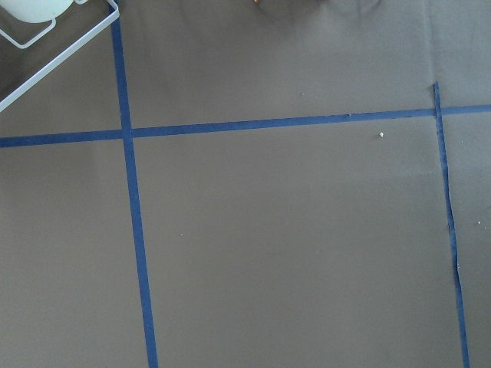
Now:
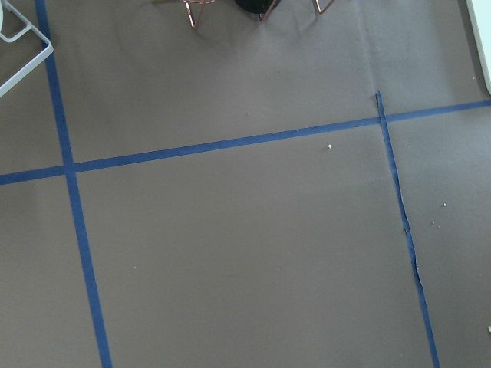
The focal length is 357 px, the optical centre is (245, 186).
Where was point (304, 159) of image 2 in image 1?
[354, 145]
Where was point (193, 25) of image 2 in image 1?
[256, 0]
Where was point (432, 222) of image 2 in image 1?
[478, 222]
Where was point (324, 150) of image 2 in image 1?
[376, 138]
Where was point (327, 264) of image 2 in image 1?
[367, 252]
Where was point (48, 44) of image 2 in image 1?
[115, 9]
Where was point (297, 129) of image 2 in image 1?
[350, 114]
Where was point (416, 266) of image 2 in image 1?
[457, 264]
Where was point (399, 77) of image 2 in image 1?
[459, 69]
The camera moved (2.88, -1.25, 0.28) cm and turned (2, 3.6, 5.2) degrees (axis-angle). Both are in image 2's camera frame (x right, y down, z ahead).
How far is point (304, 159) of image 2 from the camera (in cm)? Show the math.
Match in image 1: (354, 145)
Lens distortion: small
Without the rotation = (354, 145) rotated by (-2, -3.6, -5.2) degrees = (326, 150)
Parallax in x = 326 - 304 = 22 px
Pixels from centre = 326 - 245 = 81 px
Depth = (focal length * move right - pixels from centre * move ahead) / parallax = (357 * 2.88 - 81 * 0.28) / 22 = (1028.16 - 22.68) / 22 = 1005.48 / 22 = 45.7 cm
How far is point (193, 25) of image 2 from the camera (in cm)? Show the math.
Match in image 1: (256, 0)
Lens distortion: small
Without the rotation = (256, 0) rotated by (-2, -3.6, -5.2) degrees = (218, 16)
Parallax in x = 218 - 193 = 25 px
Pixels from centre = 218 - 245 = -27 px
Depth = (focal length * move right - pixels from centre * move ahead) / parallax = (357 * 2.88 - (-27) * 0.28) / 25 = (1028.16 - (-7.56)) / 25 = 1035.72 / 25 = 41.4 cm
